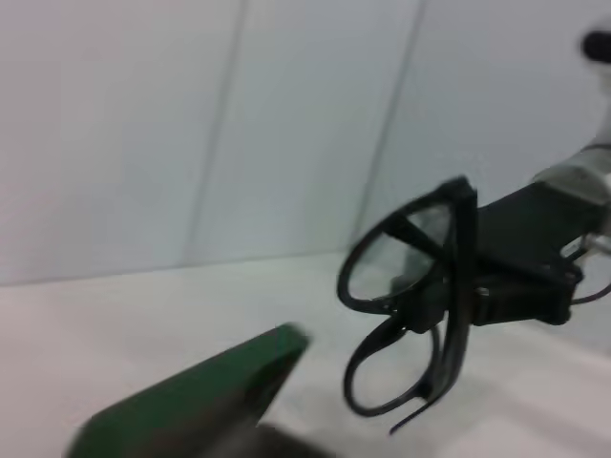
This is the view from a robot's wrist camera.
the surface at x=345, y=342 farther than the surface at x=266, y=355 by (mm) = 273
the surface at x=109, y=56 observed depth (mm) = 451
the surface at x=264, y=119 depth value (mm) = 641
the surface at x=274, y=234 range from camera (mm) = 742
the surface at x=28, y=170 observed depth (mm) = 429
the surface at x=594, y=106 depth value (mm) = 742
distance the surface at x=109, y=56 to the surface at x=28, y=170 (mm) = 106
